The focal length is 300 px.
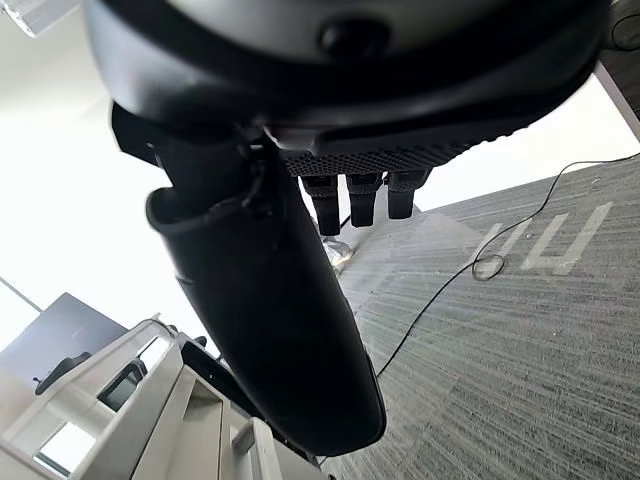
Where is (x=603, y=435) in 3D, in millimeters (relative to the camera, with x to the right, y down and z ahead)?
(457, 298, 475)

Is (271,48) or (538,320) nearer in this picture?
(271,48)

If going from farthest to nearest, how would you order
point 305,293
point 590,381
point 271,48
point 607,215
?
point 607,215 → point 590,381 → point 305,293 → point 271,48

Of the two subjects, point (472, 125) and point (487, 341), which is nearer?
point (472, 125)

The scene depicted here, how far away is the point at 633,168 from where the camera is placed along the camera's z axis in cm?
78.2

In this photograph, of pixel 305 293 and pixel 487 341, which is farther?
pixel 487 341

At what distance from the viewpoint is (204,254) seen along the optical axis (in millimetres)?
59

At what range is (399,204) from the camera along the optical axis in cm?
16.3

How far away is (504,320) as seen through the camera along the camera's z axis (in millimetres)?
781

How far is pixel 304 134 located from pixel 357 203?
0.107 m

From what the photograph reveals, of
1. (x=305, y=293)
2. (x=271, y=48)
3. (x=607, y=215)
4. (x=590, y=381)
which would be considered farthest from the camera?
(x=607, y=215)

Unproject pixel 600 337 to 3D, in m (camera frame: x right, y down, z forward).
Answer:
(0.545, 0.170, 0.581)

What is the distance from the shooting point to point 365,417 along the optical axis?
0.261ft

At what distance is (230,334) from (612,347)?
0.760 metres

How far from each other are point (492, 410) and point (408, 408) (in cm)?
23.6

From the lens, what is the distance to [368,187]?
0.143 m

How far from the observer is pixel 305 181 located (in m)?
0.117

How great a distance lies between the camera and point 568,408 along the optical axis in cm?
54.2

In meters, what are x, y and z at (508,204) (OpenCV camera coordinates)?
(0.704, -0.168, 1.125)

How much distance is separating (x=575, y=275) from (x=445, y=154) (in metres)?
0.865

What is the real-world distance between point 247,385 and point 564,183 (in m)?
1.226

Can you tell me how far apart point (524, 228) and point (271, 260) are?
112.8cm

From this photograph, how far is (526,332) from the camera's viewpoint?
71.1 cm
